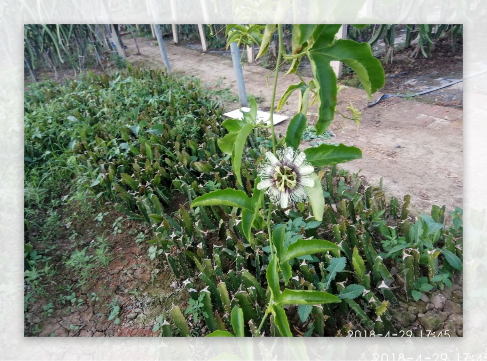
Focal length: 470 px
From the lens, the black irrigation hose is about 10.1 ft away.
